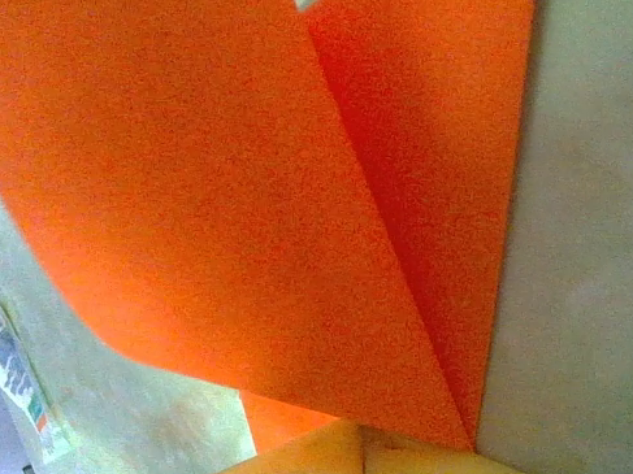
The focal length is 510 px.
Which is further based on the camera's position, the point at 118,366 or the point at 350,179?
the point at 118,366

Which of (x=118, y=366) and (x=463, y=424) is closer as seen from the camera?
(x=463, y=424)

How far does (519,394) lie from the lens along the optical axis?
0.217ft

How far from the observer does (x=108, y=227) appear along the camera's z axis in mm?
62

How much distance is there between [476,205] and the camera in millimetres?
61

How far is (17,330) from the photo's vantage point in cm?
34.9

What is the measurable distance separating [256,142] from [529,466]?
0.06m

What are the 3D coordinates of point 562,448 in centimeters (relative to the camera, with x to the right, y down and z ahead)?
(3.2, 2.8, 6.4)

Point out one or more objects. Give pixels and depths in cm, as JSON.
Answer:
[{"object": "small printed packet", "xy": [13, 375], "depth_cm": 37.9}]

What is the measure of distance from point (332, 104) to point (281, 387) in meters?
0.04

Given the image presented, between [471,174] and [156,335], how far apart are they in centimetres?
4.5

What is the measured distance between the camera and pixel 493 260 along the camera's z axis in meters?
0.06

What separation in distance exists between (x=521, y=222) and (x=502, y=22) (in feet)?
0.07

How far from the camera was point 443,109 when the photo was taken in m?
0.06

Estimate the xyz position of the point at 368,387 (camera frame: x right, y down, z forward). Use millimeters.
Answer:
(7, 21, 70)

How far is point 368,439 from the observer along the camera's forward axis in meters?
0.08

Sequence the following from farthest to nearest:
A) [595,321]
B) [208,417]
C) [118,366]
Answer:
[118,366] > [208,417] > [595,321]

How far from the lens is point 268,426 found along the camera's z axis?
0.11 m
